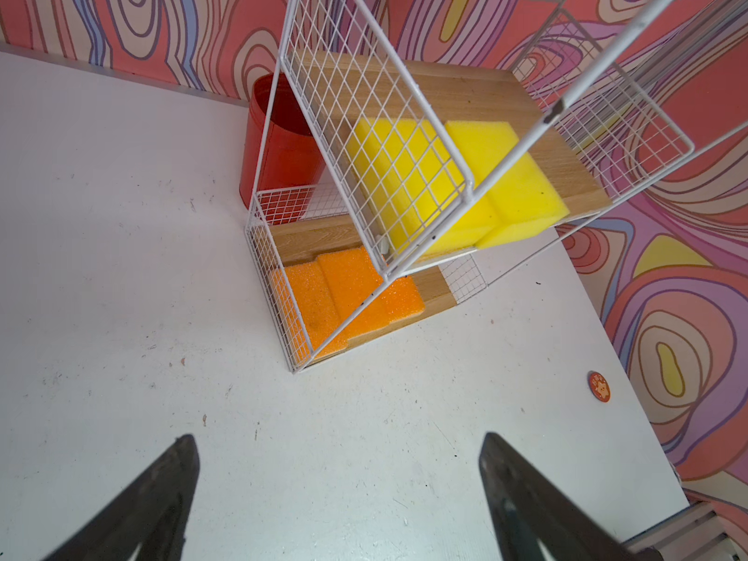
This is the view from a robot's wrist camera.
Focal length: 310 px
Projected onto the approach axis, the distance from the fingertips to the red cup comes to 12.9 in.
Relative to the jaws, the side-to-side position of the red cup is 1.9 in left.
In the gripper frame, the vertical correction needed to align with the red cup is 1.4 in up.
